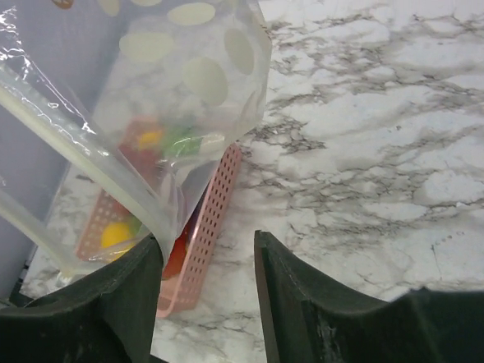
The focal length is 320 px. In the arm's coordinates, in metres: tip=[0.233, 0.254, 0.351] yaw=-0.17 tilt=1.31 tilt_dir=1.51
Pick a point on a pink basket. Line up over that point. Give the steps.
Pink basket: pixel (180, 290)
Where the gripper would land: (320, 304)
Offset right in the image ≈ -0.169 m
Offset up in the image ≈ 0.020 m
Image right, in the arm's axes = (cos(yaw), sin(yaw)) = (cos(-0.17), sin(-0.17)) = (0.986, -0.169)
Image up, in the arm's axes = (-sin(yaw), cos(yaw)) = (0.169, 0.986)
Move = offset right · image right + offset up · image up = -0.169 · (0.986, -0.169) + 0.020 · (0.169, 0.986) = (-0.163, 0.048) m
Goal = tip + move = (0.233, 0.254) + (-0.163, 0.048) = (0.070, 0.302) m
Length of the move = √((-0.163)² + 0.048²) = 0.170 m
Lined up before moving (within 0.02 m)? 0.170 ≥ 0.02, so no
